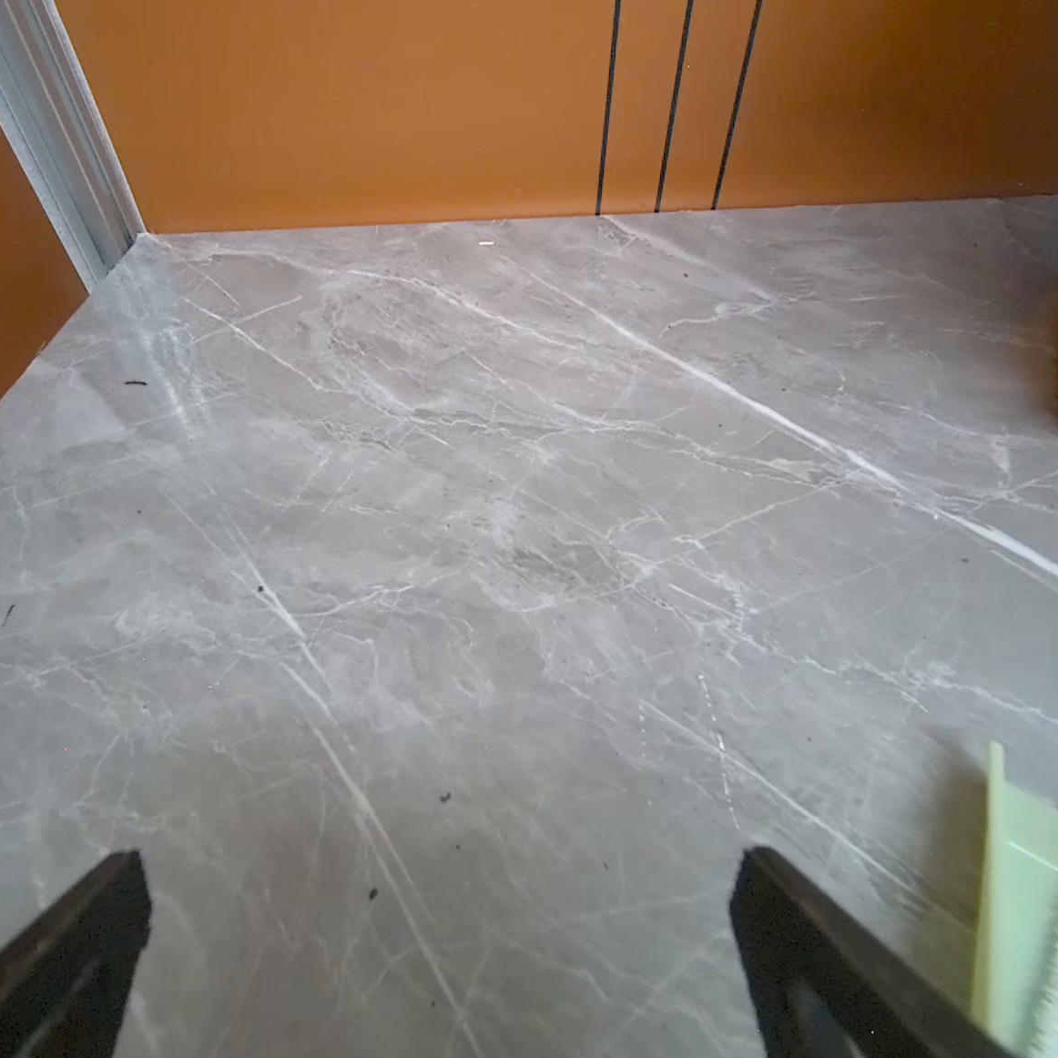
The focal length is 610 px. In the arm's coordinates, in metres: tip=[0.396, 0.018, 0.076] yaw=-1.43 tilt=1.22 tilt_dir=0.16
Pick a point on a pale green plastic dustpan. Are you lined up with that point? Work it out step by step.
Pale green plastic dustpan: at (1031, 832)
Going straight down, the gripper lands at: (458, 975)
Offset right in the image ~ 0.140 m
Offset up in the image ~ 0.023 m
Image right, in the arm's axes = (cos(yaw), sin(yaw)) = (cos(-1.43), sin(-1.43)) = (0.140, -0.990)
Image up, in the arm's axes = (-sin(yaw), cos(yaw)) = (0.990, 0.140)
Move = offset right * image right + offset up * image up = 0.140 * (0.140, -0.990) + 0.023 * (0.990, 0.140) = (0.042, -0.135) m
New position = tip + move = (0.396, 0.018) + (0.042, -0.135) = (0.438, -0.117) m
Length of the move = sqrt(0.042**2 + (-0.135)**2) = 0.141 m
Lined up (within 0.02 m)? 0.141 >= 0.02, so no
